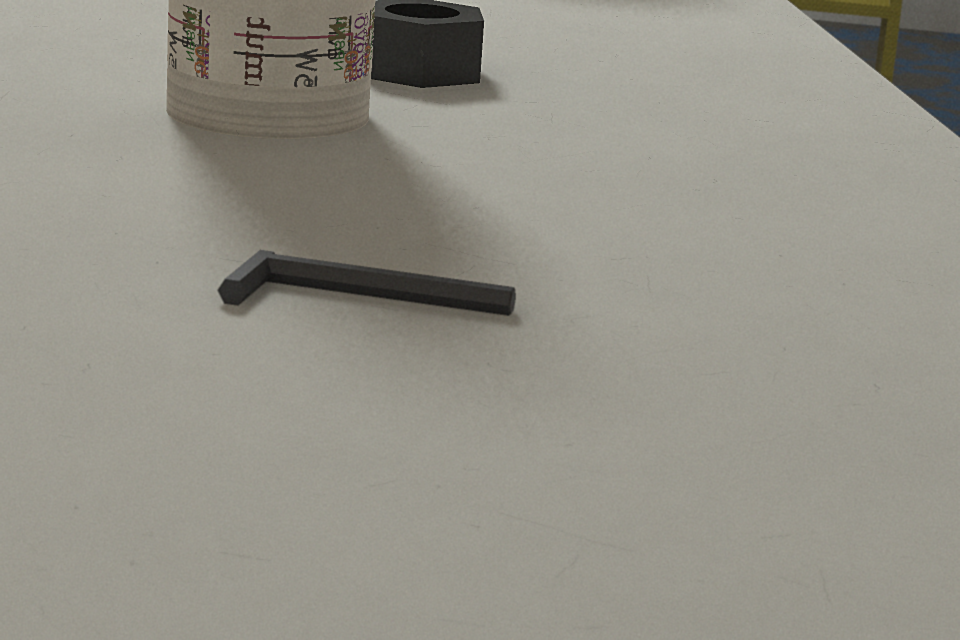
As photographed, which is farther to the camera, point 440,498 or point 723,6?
point 723,6

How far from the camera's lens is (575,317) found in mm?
504

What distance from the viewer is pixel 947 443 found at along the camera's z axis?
0.445 meters

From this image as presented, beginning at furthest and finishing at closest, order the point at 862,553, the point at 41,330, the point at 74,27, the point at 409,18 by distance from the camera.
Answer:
the point at 74,27
the point at 409,18
the point at 41,330
the point at 862,553

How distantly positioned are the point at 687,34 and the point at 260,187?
0.281 meters

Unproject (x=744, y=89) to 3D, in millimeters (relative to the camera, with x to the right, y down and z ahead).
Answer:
(87, -76, 742)

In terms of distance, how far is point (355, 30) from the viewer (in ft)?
2.105

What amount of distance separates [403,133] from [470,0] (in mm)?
218

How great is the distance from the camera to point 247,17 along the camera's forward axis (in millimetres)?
627

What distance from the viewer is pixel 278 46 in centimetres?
62.9

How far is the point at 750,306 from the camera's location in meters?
0.520

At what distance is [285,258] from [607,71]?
26.7 centimetres

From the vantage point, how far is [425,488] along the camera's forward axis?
40.5 cm

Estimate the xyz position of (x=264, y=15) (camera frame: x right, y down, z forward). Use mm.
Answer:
(-60, -85, 626)

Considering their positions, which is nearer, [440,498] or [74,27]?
[440,498]

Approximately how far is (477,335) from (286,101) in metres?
0.170

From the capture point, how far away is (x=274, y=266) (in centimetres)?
51.0

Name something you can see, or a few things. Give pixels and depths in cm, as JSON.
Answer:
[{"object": "nut", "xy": [427, 43], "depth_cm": 70.7}]
